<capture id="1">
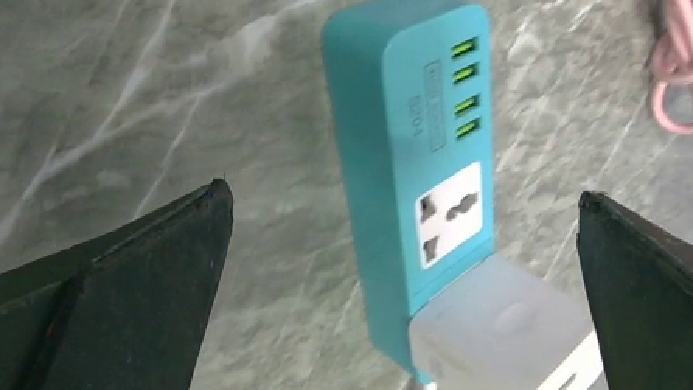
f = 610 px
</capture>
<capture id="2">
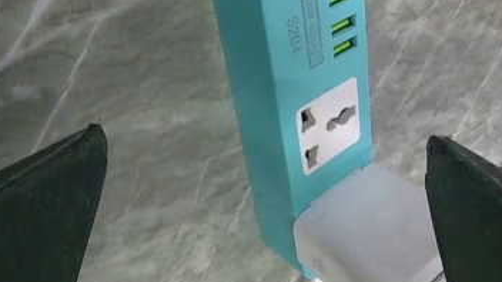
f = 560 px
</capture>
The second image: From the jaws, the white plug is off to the right as seen in the photo.
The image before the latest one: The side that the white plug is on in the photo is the right.
